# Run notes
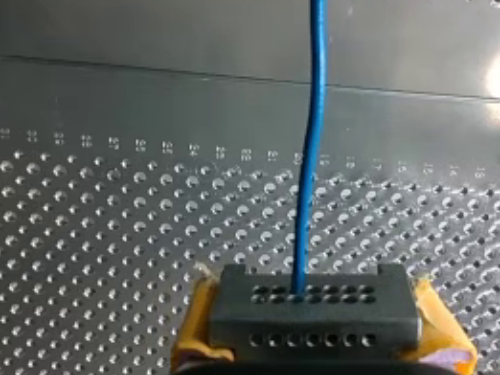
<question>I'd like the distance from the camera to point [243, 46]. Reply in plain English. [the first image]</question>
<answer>The picture puts point [243, 46] at a depth of 42.3 centimetres.</answer>
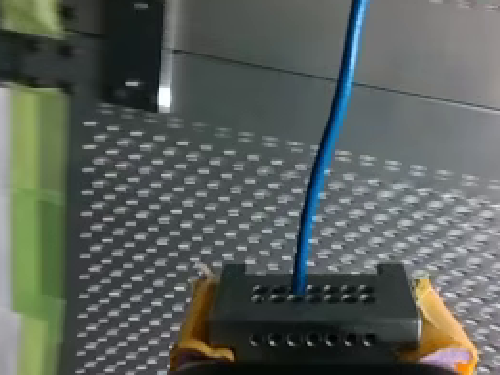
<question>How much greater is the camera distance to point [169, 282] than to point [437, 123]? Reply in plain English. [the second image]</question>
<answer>Along the viewing axis, point [169, 282] lies beyond point [437, 123] by 8.8 centimetres.</answer>
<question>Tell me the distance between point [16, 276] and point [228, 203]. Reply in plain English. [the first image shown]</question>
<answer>The estimated distance from point [228, 203] to point [16, 276] is 18.4 centimetres.</answer>
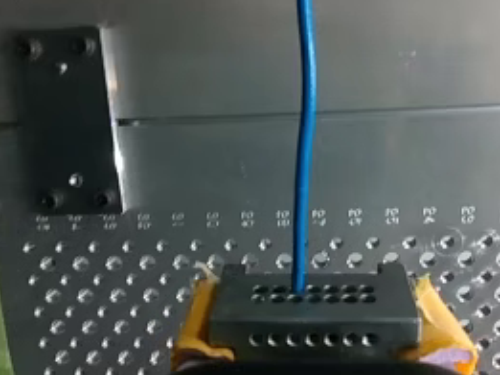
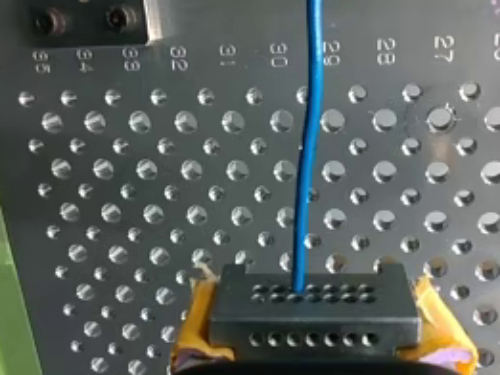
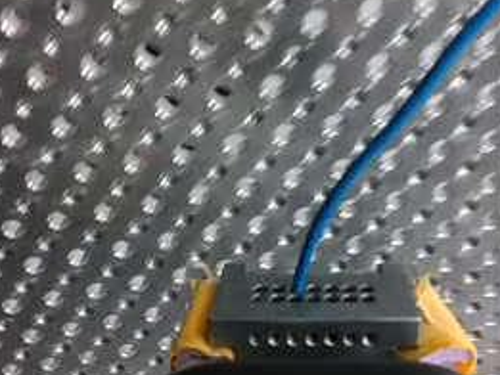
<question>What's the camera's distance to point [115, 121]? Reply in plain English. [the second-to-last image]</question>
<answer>The distance between the lens and point [115, 121] is 24.7 centimetres.</answer>
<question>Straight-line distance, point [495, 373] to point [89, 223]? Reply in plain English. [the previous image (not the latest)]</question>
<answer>The real-world distance between point [495, 373] and point [89, 223] is approximately 18.9 centimetres.</answer>
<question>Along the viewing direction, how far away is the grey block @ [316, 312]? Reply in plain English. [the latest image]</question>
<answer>The picture puts the grey block @ [316, 312] at a depth of 11.3 centimetres.</answer>
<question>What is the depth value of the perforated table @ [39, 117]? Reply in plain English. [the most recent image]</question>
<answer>The depth of the perforated table @ [39, 117] is 22.7 centimetres.</answer>
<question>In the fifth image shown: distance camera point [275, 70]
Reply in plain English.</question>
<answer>The camera sees point [275, 70] at a depth of 21.4 centimetres.</answer>
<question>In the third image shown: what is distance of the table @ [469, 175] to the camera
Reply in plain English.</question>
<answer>The distance between the lens and the table @ [469, 175] is 29.4 centimetres.</answer>
